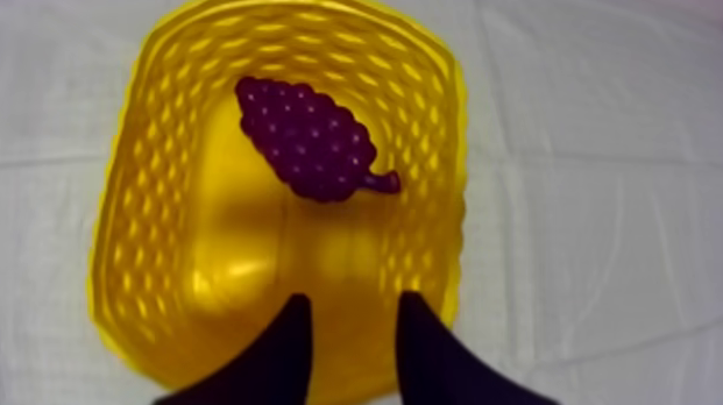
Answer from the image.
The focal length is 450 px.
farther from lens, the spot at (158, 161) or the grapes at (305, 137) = the grapes at (305, 137)
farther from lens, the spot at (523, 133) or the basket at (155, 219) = the spot at (523, 133)
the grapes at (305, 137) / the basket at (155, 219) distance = 0.109 m
